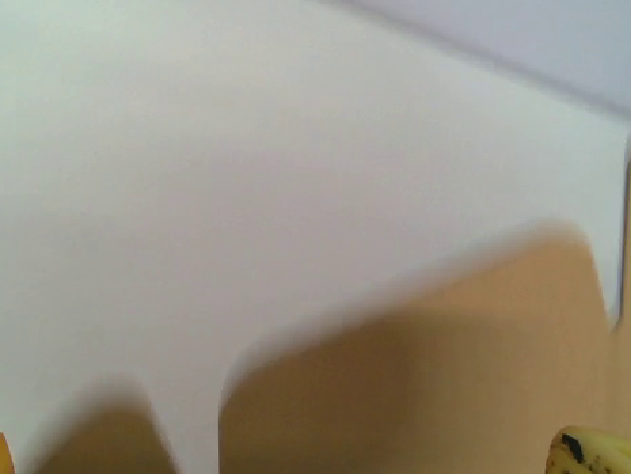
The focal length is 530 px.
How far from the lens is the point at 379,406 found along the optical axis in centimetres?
32.7

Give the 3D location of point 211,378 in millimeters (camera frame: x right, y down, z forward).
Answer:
(-57, 77, 282)

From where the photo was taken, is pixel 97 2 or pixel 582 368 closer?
pixel 97 2

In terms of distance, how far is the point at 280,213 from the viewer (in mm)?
360

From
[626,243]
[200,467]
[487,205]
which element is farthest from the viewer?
[626,243]

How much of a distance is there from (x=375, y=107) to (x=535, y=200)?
0.184 m

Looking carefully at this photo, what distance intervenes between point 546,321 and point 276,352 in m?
0.252

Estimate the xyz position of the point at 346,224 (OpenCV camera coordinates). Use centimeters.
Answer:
(2.2, -0.8, 38.5)

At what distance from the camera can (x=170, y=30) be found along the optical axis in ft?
1.277

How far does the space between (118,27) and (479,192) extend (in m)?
0.324

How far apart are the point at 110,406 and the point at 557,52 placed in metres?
0.591

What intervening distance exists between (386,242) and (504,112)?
26.4cm

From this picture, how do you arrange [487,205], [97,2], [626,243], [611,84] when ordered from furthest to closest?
[611,84], [626,243], [487,205], [97,2]

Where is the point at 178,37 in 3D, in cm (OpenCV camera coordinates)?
(-10.1, -14.6, 39.0)

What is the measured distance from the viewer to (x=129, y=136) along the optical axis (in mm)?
328

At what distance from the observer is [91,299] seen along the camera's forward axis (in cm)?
26.9

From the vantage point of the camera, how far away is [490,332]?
40.8 centimetres

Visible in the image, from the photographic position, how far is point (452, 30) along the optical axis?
573mm

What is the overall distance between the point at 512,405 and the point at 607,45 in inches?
17.25

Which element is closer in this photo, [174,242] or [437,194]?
[174,242]

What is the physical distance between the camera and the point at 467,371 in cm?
37.8

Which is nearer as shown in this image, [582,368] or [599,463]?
[599,463]

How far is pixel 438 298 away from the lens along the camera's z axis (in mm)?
397
